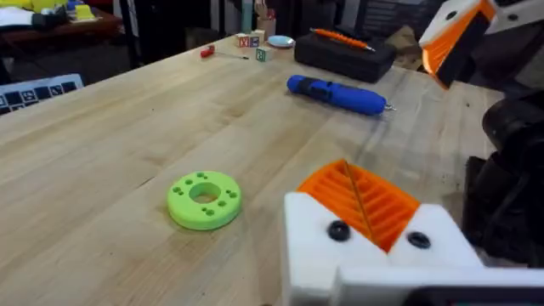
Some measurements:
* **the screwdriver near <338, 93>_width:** 4.6 centimetres
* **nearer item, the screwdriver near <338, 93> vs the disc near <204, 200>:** the disc
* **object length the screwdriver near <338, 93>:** 20.8 centimetres
